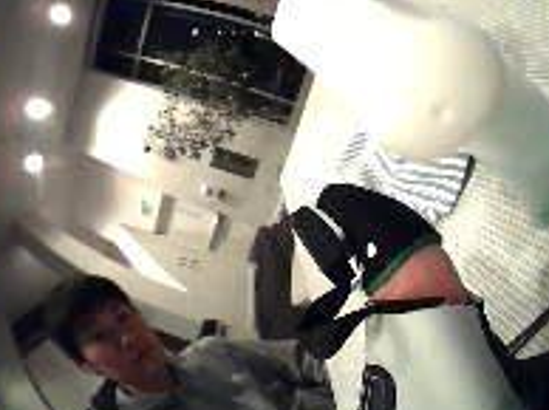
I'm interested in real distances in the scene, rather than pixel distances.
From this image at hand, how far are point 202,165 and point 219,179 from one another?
1.141 ft

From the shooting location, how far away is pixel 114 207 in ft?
11.918

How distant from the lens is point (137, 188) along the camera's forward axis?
11.561 ft

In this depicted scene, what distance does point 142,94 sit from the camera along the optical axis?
280.6 centimetres

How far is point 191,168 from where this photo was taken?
329.7 centimetres

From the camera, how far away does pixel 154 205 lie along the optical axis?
11.972 ft

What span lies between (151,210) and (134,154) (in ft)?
3.513

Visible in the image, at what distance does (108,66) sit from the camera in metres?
2.818

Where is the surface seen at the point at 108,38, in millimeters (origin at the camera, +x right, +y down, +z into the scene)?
(-3177, -2861, 2605)

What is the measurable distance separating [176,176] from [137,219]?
1.288 metres

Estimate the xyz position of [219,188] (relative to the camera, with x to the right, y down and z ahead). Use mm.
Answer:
(-873, -249, 3455)

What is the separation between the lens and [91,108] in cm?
280.8

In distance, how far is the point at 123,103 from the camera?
282.5 cm

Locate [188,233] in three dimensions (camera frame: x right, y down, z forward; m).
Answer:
(-1.517, 0.556, 3.845)

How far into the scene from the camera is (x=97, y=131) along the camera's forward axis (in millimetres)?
2955
